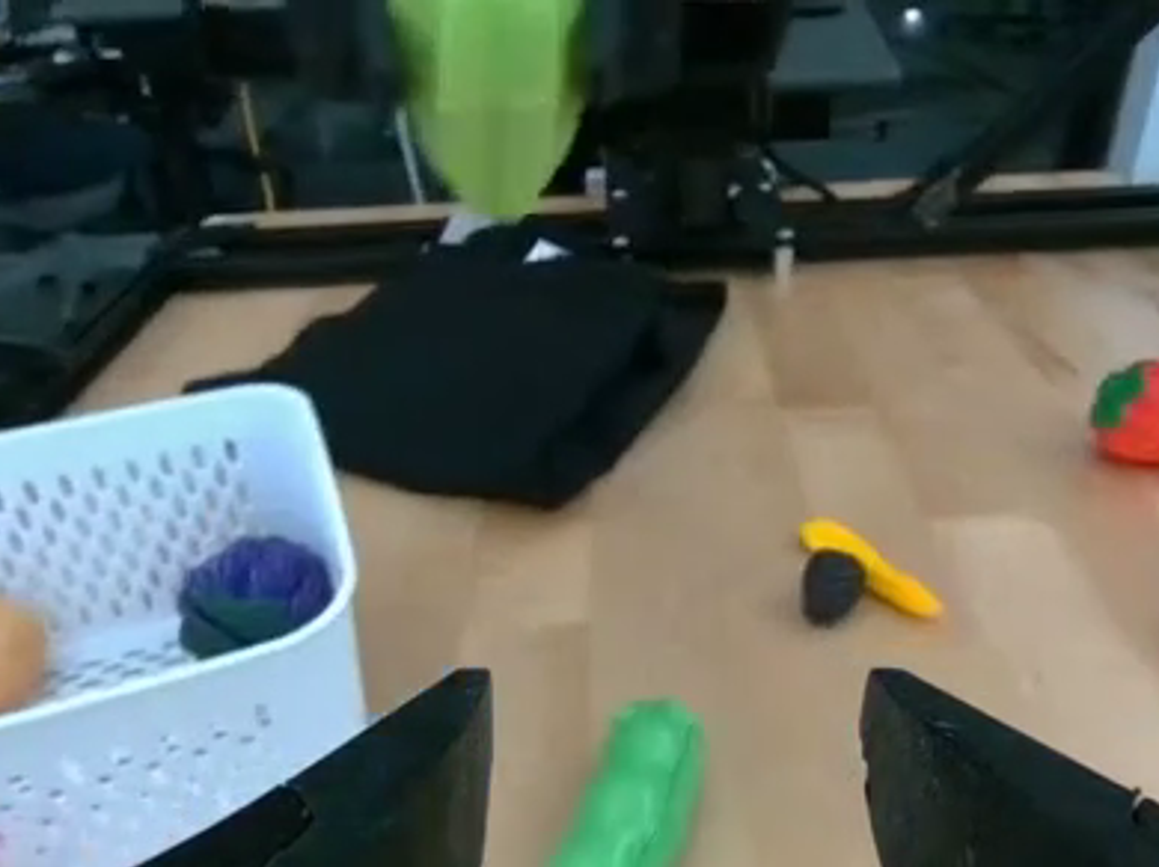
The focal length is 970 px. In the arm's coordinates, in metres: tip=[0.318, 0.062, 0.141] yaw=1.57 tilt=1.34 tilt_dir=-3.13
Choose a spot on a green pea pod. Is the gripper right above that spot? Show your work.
Green pea pod: pixel (628, 832)
Going straight down, the gripper lands: below the image
Error right in the image: about -0.009 m
Error up in the image: about 0.083 m
Image right, in the arm's axes = (cos(yaw), sin(yaw)) = (cos(1.57), sin(1.57)) = (0.001, 1.000)
Image up, in the arm's axes = (-sin(yaw), cos(yaw)) = (-1.000, 0.001)
Move = error right * image right + error up * image up = -0.009 * (0.001, 1.000) + 0.083 * (-1.000, 0.001) = (-0.083, -0.009) m
Goal = tip + move = (0.318, 0.062) + (-0.083, -0.009) = (0.235, 0.053) m
Distance to move = sqrt((-0.083)^2 + (-0.009)^2) = 0.083 m
Lined up (within 0.02 m)? 0.083 >= 0.02, so no
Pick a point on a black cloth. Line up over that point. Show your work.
Black cloth: pixel (488, 381)
Going straight down, the gripper lands: below the image
Error right in the image: about -0.070 m
Error up in the image: about 0.366 m
Image right, in the arm's axes = (cos(yaw), sin(yaw)) = (cos(1.57), sin(1.57)) = (0.001, 1.000)
Image up, in the arm's axes = (-sin(yaw), cos(yaw)) = (-1.000, 0.001)
Move = error right * image right + error up * image up = -0.070 * (0.001, 1.000) + 0.366 * (-1.000, 0.001) = (-0.366, -0.070) m
Goal = tip + move = (0.318, 0.062) + (-0.366, -0.070) = (-0.048, -0.008) m
Distance to move = sqrt((-0.366)^2 + (-0.070)^2) = 0.373 m
Lined up before the move (within 0.02 m)? 0.373 >= 0.02, so no
